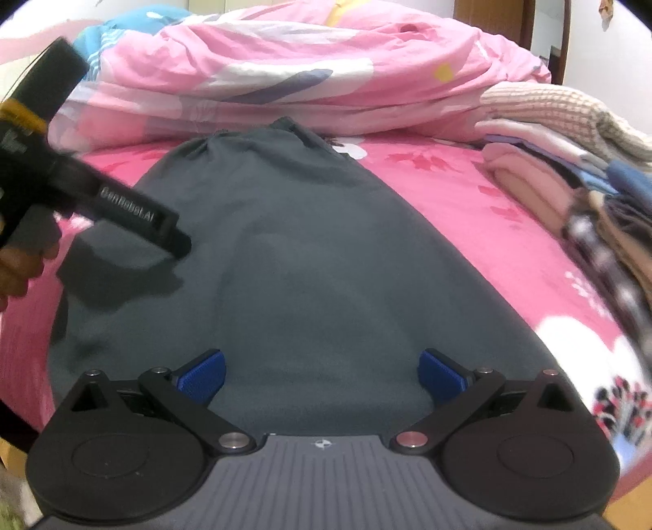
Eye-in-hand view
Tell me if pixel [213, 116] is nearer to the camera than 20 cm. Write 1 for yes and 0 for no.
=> 0
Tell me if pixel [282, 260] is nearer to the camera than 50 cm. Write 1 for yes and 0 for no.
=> 1
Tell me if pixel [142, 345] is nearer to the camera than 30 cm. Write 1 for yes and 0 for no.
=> 1
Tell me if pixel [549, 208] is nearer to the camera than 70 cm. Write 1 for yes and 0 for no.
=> 1
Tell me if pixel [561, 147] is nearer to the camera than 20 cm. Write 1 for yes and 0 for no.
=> 0
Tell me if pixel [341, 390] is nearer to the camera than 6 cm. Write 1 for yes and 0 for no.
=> 0
